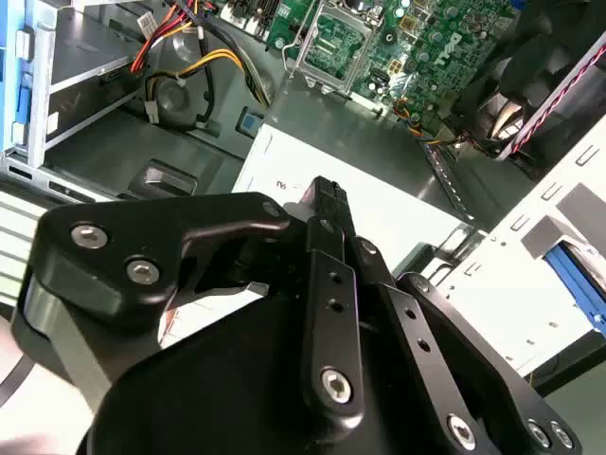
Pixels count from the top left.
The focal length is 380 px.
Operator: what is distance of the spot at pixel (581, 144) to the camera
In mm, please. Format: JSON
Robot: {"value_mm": 175}
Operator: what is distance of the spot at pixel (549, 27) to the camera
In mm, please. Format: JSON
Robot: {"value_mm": 210}
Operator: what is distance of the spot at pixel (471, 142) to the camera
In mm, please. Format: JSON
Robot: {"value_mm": 237}
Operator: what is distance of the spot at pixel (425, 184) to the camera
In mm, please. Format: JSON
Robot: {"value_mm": 242}
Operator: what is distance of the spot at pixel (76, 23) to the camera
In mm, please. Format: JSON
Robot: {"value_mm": 278}
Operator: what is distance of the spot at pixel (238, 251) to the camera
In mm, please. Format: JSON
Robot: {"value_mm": 109}
